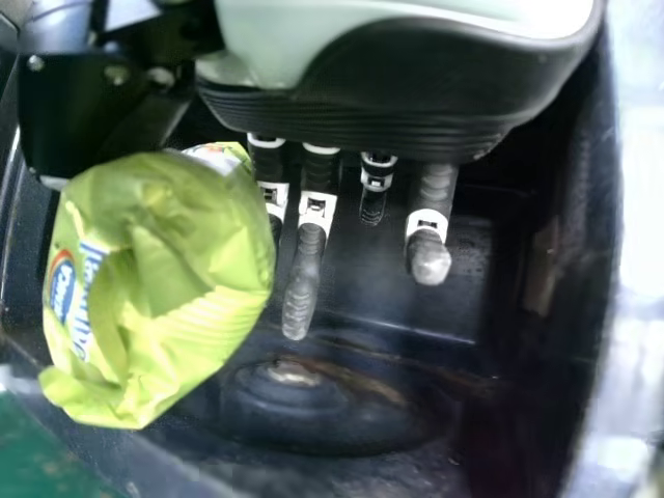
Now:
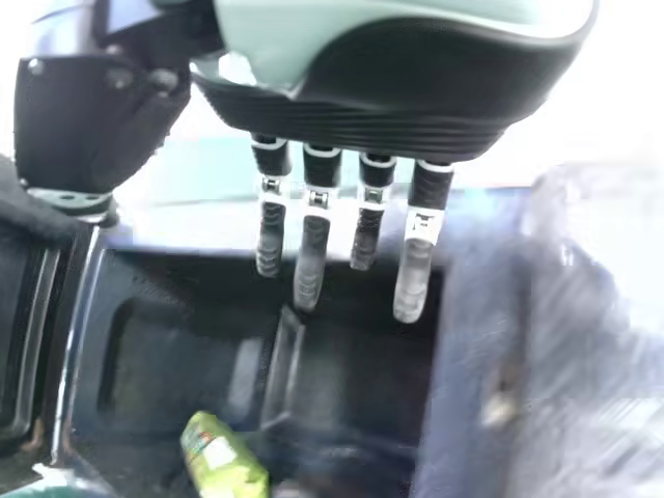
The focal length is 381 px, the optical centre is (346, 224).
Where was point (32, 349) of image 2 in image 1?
out of view
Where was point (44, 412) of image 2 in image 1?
out of view
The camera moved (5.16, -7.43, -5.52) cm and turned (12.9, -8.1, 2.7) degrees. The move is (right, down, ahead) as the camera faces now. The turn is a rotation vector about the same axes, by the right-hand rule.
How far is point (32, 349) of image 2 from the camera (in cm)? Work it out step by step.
Same point in image 1: out of view, so can't triangulate
Depth ~ 24.7 cm
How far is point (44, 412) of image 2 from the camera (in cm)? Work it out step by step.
Same point in image 1: out of view, so can't triangulate
Depth ~ 24.1 cm
